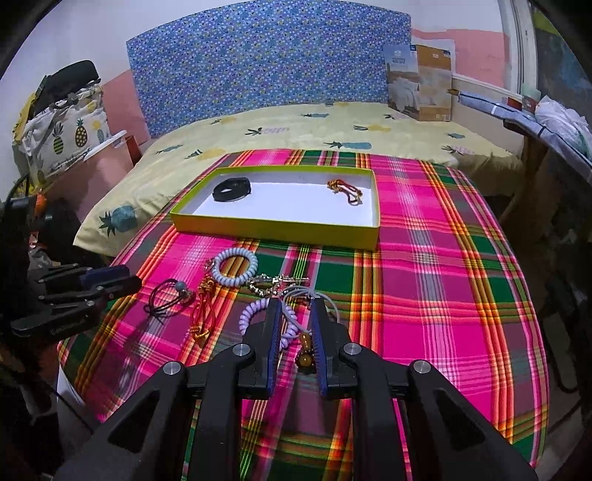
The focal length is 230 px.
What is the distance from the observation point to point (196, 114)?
1.23 m

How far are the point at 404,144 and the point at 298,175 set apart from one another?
599 mm

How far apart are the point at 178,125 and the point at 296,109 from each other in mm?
803

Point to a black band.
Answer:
(232, 189)

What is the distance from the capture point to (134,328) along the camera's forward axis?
193mm

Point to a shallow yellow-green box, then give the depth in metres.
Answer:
[273, 224], 0.254 metres

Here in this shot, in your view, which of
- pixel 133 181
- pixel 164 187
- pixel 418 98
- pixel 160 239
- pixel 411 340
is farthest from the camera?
pixel 418 98

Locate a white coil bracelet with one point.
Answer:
(236, 268)

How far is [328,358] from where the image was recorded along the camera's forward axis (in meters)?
0.07

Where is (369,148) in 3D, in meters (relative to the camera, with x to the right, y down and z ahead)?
(0.250, -0.334, 0.687)

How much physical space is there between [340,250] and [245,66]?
1.45 metres

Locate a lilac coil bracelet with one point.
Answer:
[255, 315]

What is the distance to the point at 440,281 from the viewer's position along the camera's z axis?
210mm

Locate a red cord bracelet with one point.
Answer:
(203, 311)

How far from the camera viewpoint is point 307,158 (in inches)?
18.08

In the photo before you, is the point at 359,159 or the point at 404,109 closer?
the point at 359,159

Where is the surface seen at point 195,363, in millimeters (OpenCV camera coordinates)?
(-87, 101, 167)

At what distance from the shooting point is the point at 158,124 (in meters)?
1.20

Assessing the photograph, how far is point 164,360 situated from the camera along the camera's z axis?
0.17 m

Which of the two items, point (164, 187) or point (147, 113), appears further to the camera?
point (147, 113)

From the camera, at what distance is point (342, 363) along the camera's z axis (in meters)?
0.07

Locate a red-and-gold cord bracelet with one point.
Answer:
(346, 191)

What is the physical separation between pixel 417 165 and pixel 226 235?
0.40m
